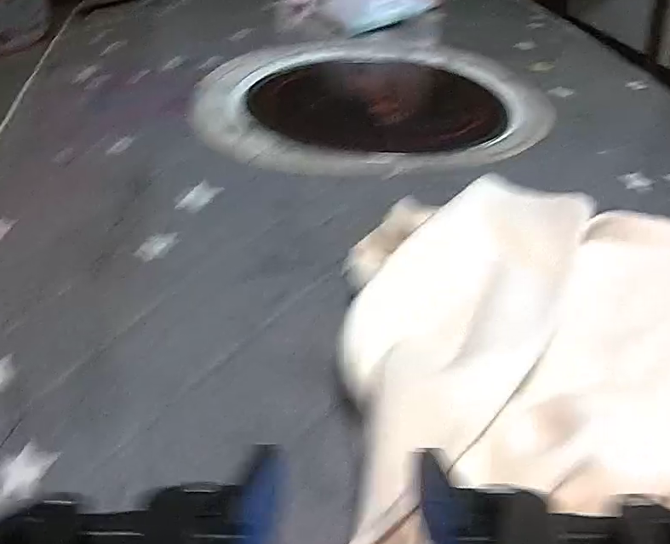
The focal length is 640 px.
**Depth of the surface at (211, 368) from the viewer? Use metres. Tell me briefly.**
Looking through the camera, the surface at (211, 368) is about 0.29 metres away.

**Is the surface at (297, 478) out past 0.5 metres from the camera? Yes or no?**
no

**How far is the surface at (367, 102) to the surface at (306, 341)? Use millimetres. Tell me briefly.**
The distance from the surface at (367, 102) to the surface at (306, 341) is 315 millimetres.

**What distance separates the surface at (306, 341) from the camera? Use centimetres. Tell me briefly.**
The surface at (306, 341) lies at roughly 30 centimetres from the camera.

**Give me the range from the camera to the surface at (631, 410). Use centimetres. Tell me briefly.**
The distance between the lens and the surface at (631, 410) is 23 centimetres.

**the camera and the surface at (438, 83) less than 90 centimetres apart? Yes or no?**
yes

